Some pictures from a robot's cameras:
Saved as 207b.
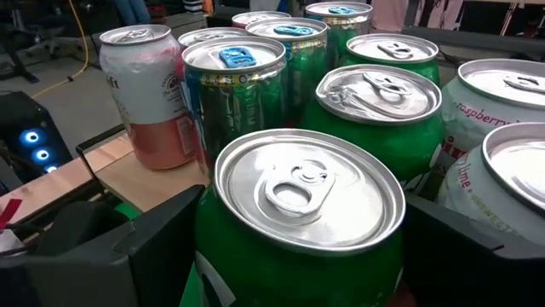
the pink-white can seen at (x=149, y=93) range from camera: 21.9 centimetres.
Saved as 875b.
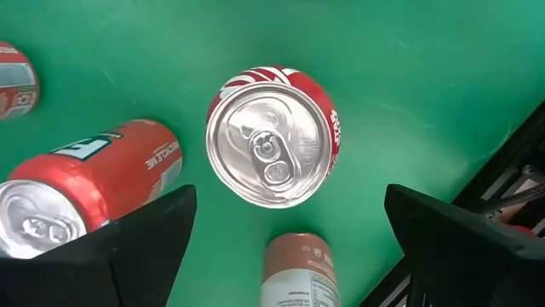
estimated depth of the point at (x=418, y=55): 20.9 centimetres.
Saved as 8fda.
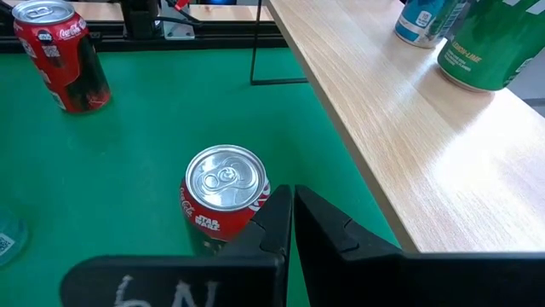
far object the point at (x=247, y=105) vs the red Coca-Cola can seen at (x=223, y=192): The point at (x=247, y=105).
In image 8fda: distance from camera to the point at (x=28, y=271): 24.0 centimetres.
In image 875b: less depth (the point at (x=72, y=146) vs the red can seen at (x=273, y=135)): The red can seen at (x=273, y=135).
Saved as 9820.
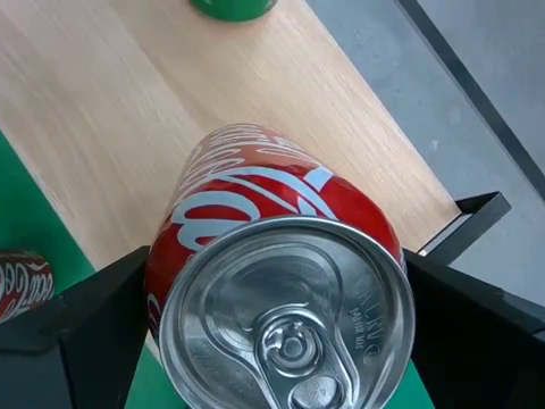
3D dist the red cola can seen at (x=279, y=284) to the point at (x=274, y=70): 18.1 centimetres.
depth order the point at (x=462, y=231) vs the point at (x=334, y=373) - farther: The point at (x=462, y=231).
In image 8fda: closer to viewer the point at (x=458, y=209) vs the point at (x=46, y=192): The point at (x=458, y=209).
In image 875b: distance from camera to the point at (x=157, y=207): 8.2 centimetres.
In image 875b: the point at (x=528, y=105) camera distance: 21.1 centimetres.
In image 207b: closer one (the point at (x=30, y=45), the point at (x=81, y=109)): The point at (x=81, y=109).
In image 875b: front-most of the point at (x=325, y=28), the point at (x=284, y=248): The point at (x=325, y=28).
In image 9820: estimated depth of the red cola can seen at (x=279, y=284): 7.3 centimetres.
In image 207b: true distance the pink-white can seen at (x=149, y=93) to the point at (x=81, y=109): 276.5 centimetres.
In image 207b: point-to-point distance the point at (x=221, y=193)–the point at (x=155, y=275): 2.6 centimetres.
